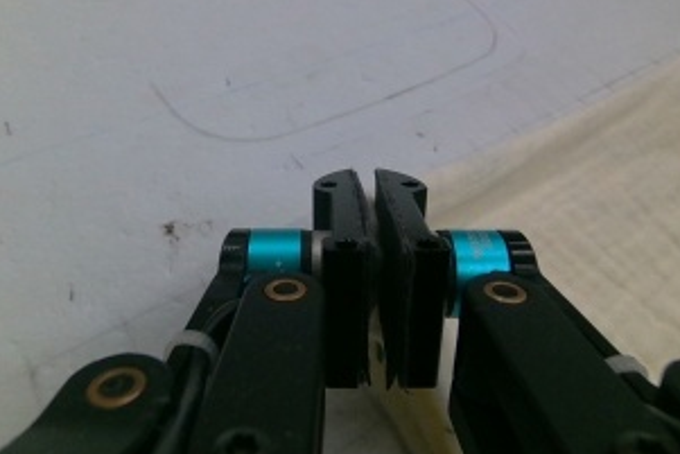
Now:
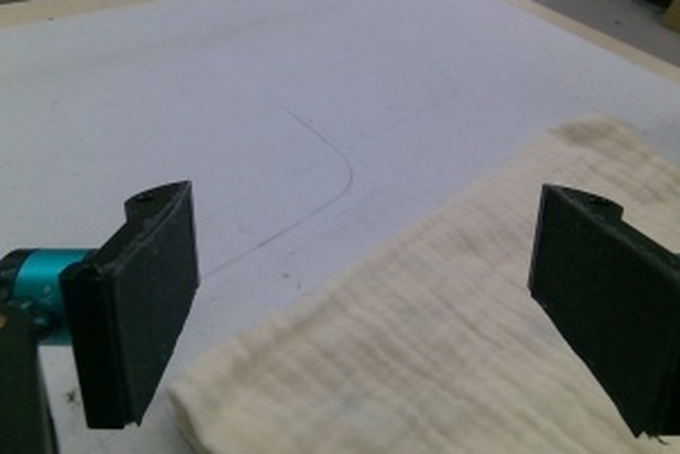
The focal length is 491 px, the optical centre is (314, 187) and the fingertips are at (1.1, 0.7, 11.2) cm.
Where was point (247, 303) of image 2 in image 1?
[374, 158]
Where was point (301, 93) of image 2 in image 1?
out of view
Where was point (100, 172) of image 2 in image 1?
out of view
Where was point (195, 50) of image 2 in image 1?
out of view
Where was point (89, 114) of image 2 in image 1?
out of view
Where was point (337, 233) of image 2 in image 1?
[481, 98]
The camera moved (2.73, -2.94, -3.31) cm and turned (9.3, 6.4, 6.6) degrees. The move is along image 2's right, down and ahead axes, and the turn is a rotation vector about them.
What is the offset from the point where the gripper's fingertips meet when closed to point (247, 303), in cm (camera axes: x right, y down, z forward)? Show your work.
Match in image 1: (374, 158)
Lens distortion: small
Without the rotation = (374, 158) rotated by (-9.3, -6.4, -6.6) degrees = (320, 234)
Parallax in x = 320 - 247 = 73 px
Pixels from centre = 320 - 314 = 6 px
Depth = (focal length * move right - pixels from centre * move ahead) / parallax = (491 * 2.73 - 6 * (-3.31)) / 73 = (1340.43 - (-19.86)) / 73 = 1360.29 / 73 = 18.6 cm
Right of the camera = (x - centre x) * depth / focal length = (247 - 314) * 18.6 / 491 = -2.5 cm
Down from the camera = (y - centre y) * depth / focal length = (303 - 187) * 18.6 / 491 = 4.4 cm
From the fingertips = (right, down, depth) - fingertips = (-2.5, 4.4, 18.6) - (1.1, 0.7, 11.2) = (-3.6, 3.7, 7.4) cm
If I closed now, would that point be between the fingertips? no
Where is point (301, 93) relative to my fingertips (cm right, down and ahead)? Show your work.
Match in image 1: out of view, so can't triangulate
Estimated depth: about 30.3 cm
Right of the camera = (x - centre x) * depth / focal length = (301 - 314) * 30.3 / 491 = -0.8 cm
Down from the camera = (y - centre y) * depth / focal length = (93 - 187) * 30.3 / 491 = -5.8 cm
From the fingertips = (right, down, depth) - fingertips = (-0.8, -5.8, 30.3) - (1.1, 0.7, 11.2) = (-1.9, -6.5, 19.1) cm
If I closed now, would that point be between the fingertips? no
